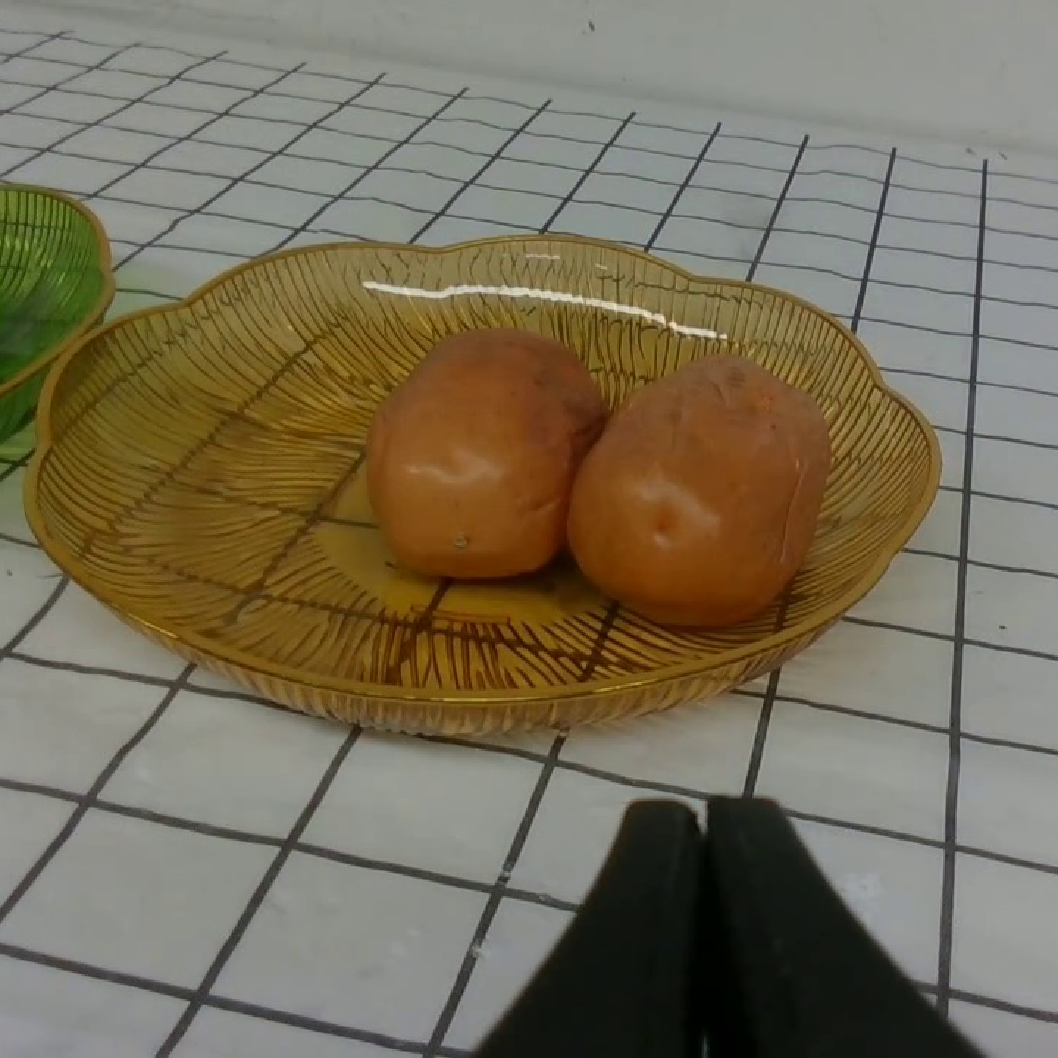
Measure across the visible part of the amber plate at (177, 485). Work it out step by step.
Actual size ≈ 24.4 cm
Opposite edges: (25, 506), (941, 466)
Size in pixels = √((941 - 25)² + (506 - 466)²) = 917 px
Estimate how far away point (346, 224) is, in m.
0.602
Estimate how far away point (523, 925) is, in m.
0.287
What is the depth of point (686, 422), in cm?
34.3
